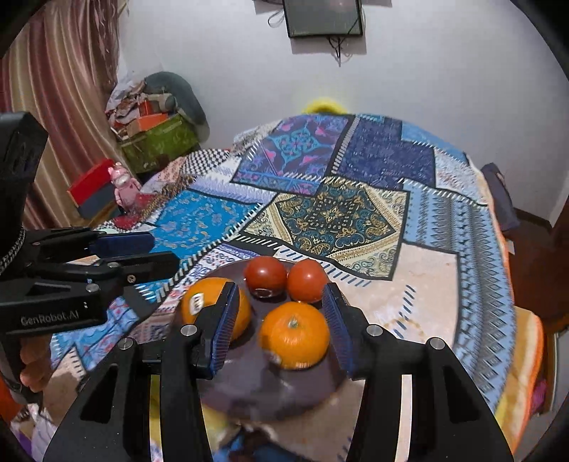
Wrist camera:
Query: Let me know the depth of the point at 322,63. Report lengths in cm. Just the number.
Result: 92
Query: Camera-to-point at 417,157 range (cm)? Just the number.
Result: 38
Query: how far away is the point at 263,344 from the camera in this shot
Report lengths in cm. Just the number.
Result: 17
